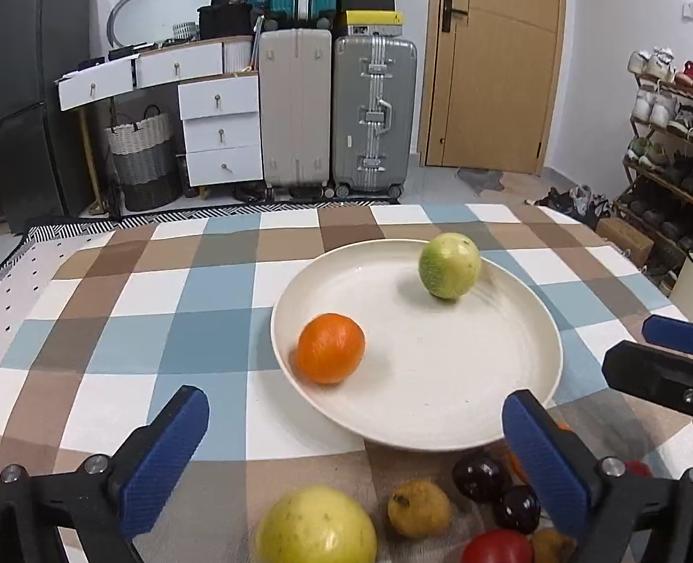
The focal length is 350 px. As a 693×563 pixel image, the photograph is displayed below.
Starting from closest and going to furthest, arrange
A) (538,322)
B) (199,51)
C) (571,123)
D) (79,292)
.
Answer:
(538,322) → (79,292) → (199,51) → (571,123)

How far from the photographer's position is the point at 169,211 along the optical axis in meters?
1.745

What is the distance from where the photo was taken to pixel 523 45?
1.820m

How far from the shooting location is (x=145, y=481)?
6.8 centimetres

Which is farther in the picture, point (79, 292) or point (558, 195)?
point (558, 195)

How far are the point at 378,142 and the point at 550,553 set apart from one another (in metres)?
1.694

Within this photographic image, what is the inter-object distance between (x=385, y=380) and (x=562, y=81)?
2.825 metres

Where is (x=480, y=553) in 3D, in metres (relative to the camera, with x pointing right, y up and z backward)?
(0.066, -0.137, -0.129)

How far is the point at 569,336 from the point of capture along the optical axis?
29.8 centimetres

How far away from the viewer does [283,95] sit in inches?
57.91

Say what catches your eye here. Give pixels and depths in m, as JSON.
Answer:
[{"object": "green fruit", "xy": [449, 265], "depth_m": 0.298}, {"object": "cream plate", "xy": [450, 372], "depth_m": 0.261}, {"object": "checked cloth", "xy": [135, 307], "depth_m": 0.316}, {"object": "orange", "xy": [331, 347], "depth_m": 0.231}]

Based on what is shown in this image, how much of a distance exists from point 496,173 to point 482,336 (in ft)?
8.049

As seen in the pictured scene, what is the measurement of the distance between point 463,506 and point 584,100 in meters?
2.719

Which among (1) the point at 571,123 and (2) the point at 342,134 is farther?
(1) the point at 571,123

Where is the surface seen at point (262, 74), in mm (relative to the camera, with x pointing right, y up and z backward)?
(-390, 956, -1402)

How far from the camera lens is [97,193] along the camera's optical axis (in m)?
1.744

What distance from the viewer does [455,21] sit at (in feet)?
5.683

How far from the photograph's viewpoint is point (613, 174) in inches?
67.48
